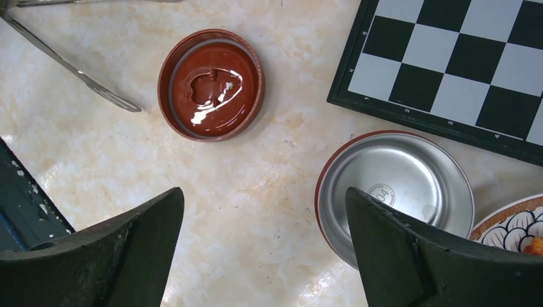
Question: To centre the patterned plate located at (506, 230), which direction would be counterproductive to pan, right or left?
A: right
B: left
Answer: B

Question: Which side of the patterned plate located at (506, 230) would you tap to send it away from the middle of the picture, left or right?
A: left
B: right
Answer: A

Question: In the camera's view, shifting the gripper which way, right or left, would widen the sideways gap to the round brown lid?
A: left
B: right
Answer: B

